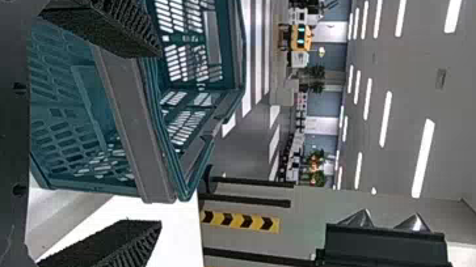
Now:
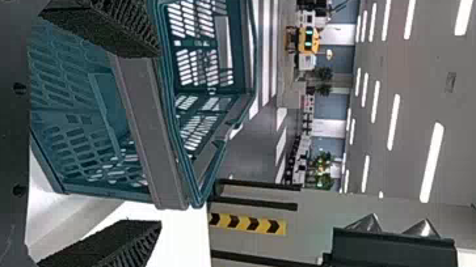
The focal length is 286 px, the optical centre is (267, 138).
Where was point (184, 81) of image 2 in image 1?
[172, 77]
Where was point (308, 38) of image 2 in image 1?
[301, 36]
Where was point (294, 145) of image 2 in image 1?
[287, 143]
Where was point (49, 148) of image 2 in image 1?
[34, 143]
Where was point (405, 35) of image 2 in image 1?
[397, 33]
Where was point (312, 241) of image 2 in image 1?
[306, 238]
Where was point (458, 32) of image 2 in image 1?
[447, 30]
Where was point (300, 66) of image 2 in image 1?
[293, 63]
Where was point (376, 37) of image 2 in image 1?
[368, 34]
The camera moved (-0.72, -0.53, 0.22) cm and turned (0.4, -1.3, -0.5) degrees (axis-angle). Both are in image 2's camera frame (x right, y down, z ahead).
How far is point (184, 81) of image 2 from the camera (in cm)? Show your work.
Match in image 1: (172, 77)
Lens distortion: small
Without the rotation = (172, 77) rotated by (-0.4, 1.3, 0.5) degrees = (180, 79)
Parallax in x = 180 − 184 = -4 px, too small to triangulate
Depth ≈ 53.3 cm
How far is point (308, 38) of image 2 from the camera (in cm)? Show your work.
Match in image 1: (301, 36)
Lens distortion: small
Without the rotation = (301, 36) rotated by (-0.4, 1.3, 0.5) degrees = (308, 38)
Parallax in x = 308 − 308 = 0 px, too small to triangulate
Depth ≈ 659.6 cm
